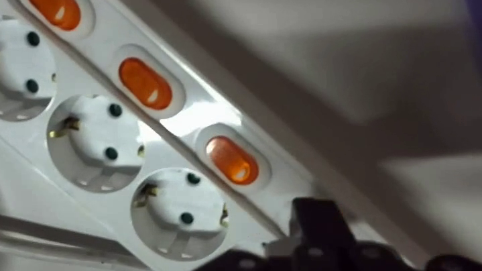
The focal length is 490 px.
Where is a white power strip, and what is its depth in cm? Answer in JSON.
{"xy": [125, 159], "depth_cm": 20.6}
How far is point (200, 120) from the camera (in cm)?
18.0
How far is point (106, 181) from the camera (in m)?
0.200
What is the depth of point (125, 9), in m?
0.171
